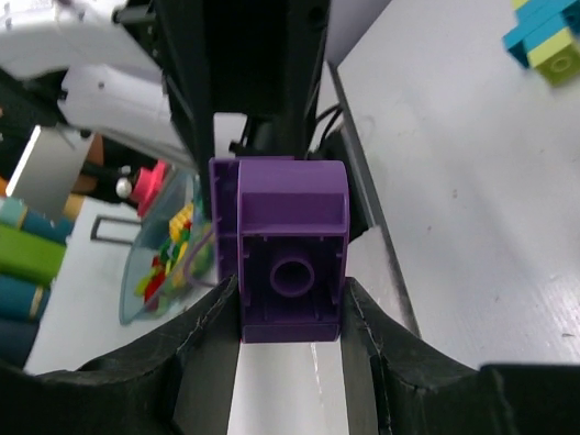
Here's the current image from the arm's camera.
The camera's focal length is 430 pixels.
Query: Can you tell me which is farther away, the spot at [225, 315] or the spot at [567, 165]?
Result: the spot at [567, 165]
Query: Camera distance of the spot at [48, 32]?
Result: approximately 361 millimetres
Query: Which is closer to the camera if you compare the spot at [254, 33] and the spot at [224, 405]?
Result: the spot at [224, 405]
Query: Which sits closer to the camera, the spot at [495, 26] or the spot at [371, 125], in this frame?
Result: the spot at [495, 26]
